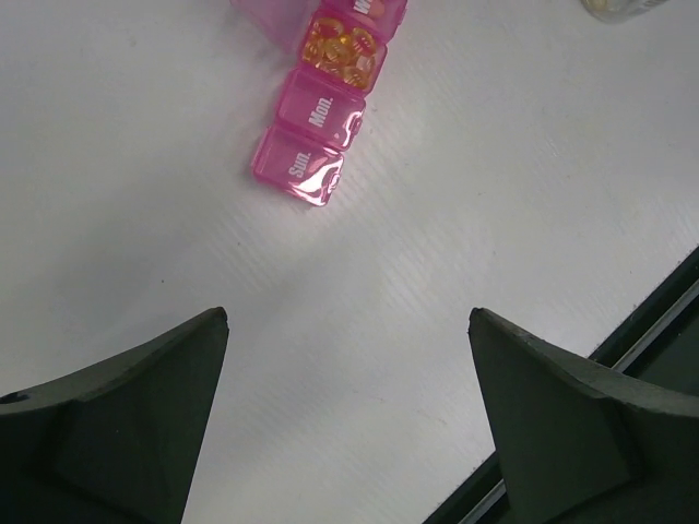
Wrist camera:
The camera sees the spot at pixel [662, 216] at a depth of 27.9 centimeters.
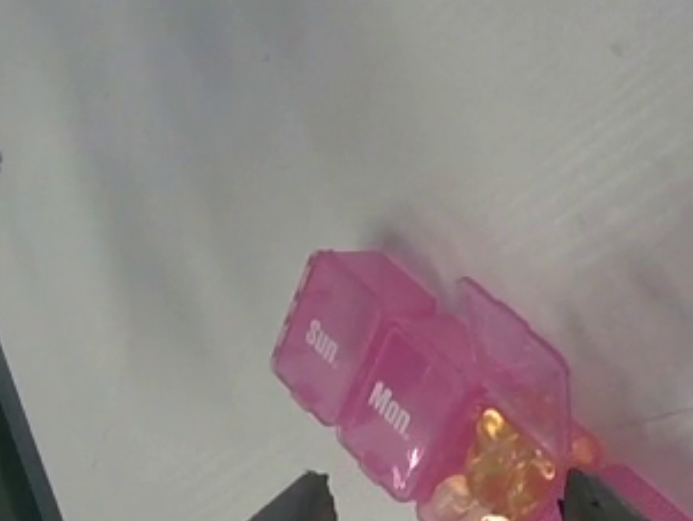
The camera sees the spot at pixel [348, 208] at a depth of 24.7 centimeters.
